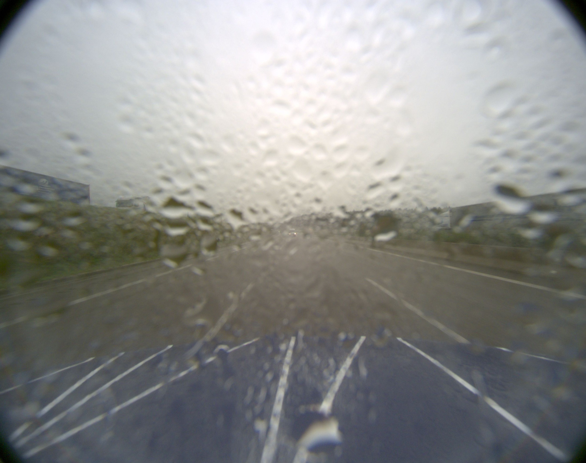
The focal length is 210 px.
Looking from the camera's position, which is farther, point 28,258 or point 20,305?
point 28,258

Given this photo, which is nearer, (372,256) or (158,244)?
(372,256)

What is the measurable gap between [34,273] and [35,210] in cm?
655

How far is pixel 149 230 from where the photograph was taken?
63.1 feet

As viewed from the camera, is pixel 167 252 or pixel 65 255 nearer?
pixel 65 255

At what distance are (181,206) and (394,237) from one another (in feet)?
130

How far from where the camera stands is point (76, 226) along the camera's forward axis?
1362cm

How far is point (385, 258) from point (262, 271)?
21.9 feet

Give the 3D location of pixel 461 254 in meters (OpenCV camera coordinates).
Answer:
(7.17, 0.87, 8.79)

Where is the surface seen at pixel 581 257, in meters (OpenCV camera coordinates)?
(7.33, 0.61, 5.25)

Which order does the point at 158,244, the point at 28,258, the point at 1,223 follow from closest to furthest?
the point at 28,258
the point at 1,223
the point at 158,244

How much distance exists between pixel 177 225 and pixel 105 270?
17.7 m

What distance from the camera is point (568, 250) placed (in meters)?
6.15

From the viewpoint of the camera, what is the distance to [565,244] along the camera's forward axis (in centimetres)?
622

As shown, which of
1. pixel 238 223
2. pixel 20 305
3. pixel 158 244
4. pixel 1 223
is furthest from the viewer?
pixel 238 223

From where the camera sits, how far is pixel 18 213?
1133 centimetres

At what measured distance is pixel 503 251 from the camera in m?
7.18

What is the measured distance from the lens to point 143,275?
876 cm

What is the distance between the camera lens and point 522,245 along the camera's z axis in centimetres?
710

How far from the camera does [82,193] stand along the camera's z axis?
21427mm

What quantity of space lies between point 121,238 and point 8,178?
33.7 feet

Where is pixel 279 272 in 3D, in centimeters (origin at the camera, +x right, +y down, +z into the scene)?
(-59, 158, 845)

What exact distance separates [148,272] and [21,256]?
5.25m
